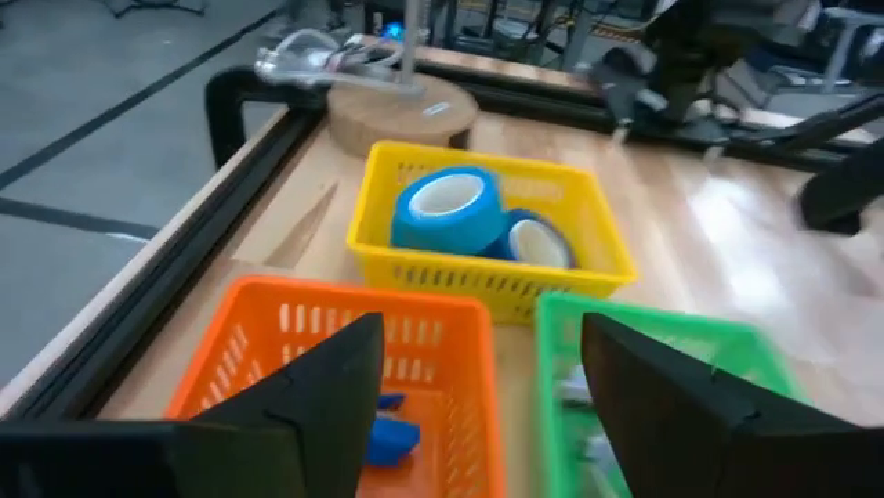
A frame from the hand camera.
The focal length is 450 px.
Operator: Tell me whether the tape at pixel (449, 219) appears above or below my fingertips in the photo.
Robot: Above.
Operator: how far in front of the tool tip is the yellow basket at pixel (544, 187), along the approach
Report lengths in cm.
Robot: 21.7 centimetres.
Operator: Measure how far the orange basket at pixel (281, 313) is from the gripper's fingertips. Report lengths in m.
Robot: 0.125 metres.
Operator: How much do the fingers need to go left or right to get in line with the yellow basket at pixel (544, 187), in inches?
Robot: 2.3 inches to the right.
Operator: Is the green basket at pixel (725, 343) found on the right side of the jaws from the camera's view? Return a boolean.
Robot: True
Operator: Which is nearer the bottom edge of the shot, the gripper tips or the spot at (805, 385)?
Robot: The spot at (805, 385).
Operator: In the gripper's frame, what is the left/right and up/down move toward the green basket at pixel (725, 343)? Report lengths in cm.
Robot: 12.8 centimetres to the right and 6.2 centimetres down.
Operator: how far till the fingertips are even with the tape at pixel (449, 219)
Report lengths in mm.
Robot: 135 millimetres.
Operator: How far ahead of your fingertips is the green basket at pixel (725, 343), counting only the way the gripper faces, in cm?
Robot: 9.5 centimetres.
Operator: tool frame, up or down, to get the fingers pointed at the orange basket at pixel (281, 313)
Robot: Down.
